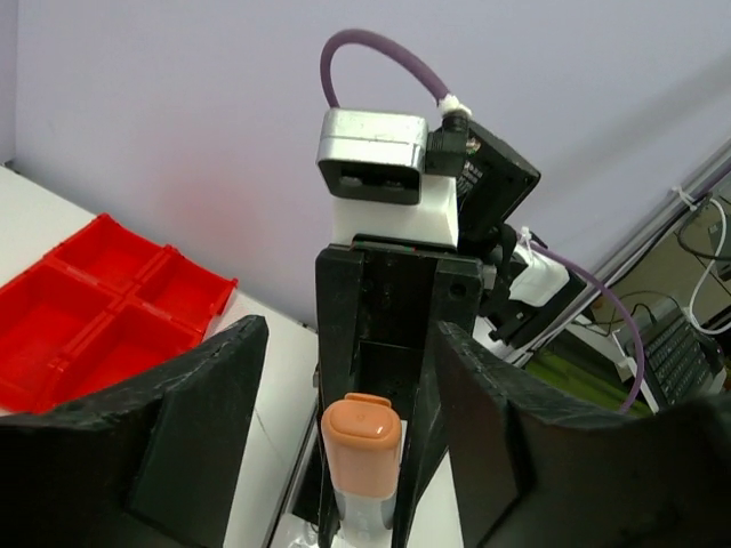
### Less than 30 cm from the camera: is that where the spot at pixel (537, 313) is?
no

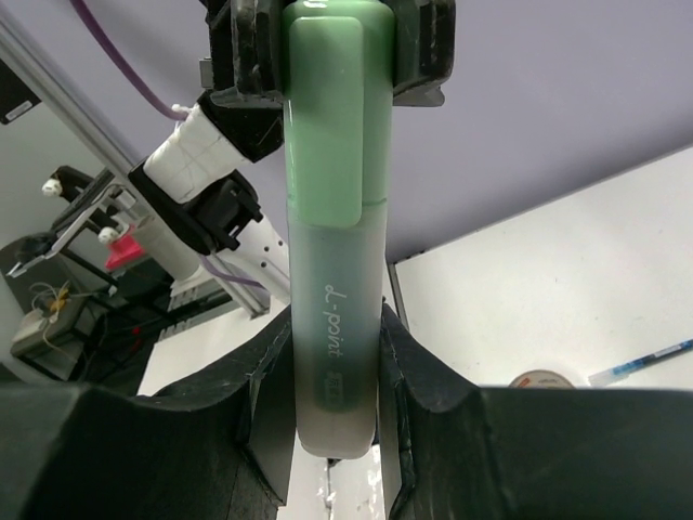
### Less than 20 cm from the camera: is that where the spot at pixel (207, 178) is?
no

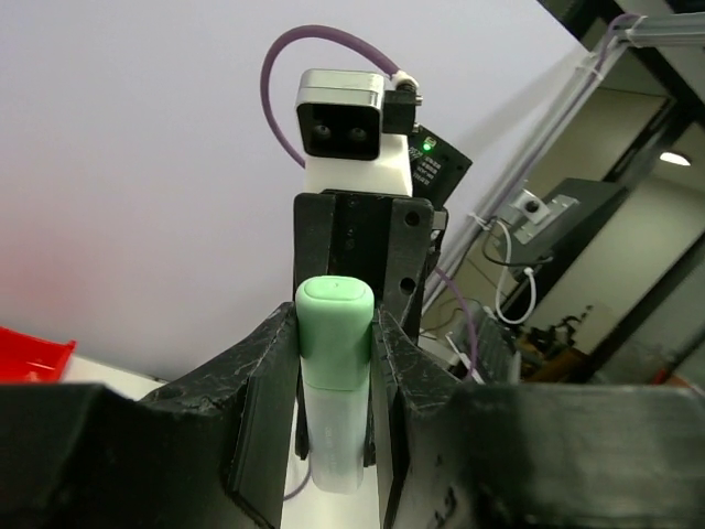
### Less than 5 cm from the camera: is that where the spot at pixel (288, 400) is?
no

